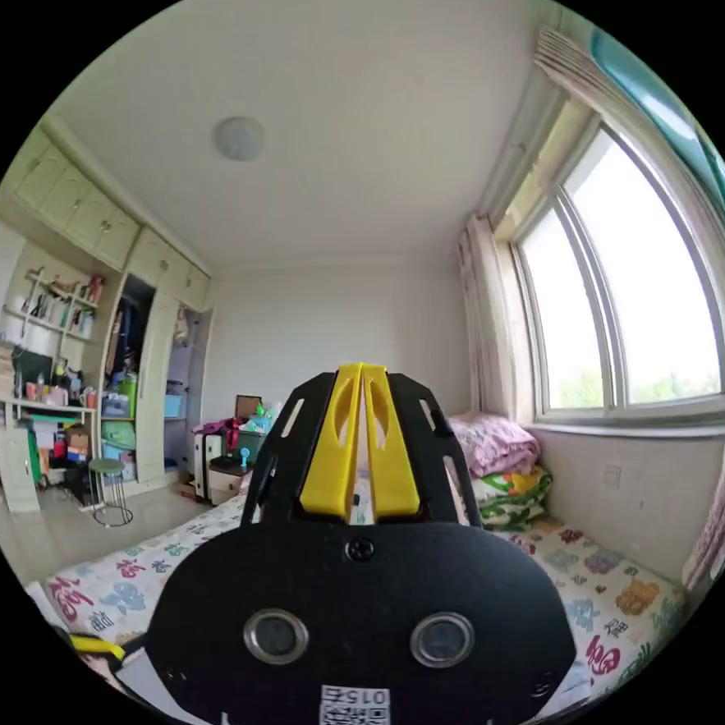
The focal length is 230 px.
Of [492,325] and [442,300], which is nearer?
[492,325]

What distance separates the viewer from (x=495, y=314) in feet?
7.430

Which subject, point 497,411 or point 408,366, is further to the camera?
point 408,366

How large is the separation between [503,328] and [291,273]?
324.4 centimetres

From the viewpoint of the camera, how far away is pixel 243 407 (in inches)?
120.76

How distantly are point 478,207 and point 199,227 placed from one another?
3.774 m

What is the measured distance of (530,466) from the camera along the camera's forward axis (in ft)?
4.939

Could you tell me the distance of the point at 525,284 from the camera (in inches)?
87.94

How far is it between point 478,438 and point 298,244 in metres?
3.469

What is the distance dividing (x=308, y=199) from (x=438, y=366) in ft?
9.047

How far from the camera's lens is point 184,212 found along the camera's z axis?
220.8 cm

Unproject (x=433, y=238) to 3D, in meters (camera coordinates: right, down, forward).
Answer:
(1.036, -1.820, 3.064)

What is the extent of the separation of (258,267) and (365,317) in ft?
7.067

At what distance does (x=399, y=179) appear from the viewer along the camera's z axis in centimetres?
211.2

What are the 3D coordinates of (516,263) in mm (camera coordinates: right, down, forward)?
(1841, -1210, 2323)

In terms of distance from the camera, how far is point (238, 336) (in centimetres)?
343.8

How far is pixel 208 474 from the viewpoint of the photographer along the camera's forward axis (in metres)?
2.335

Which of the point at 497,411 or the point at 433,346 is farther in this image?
the point at 433,346

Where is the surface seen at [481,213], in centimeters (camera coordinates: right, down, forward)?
(151.2, -193.1, 242.4)

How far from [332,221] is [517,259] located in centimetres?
242.1

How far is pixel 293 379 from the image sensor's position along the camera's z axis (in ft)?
10.542
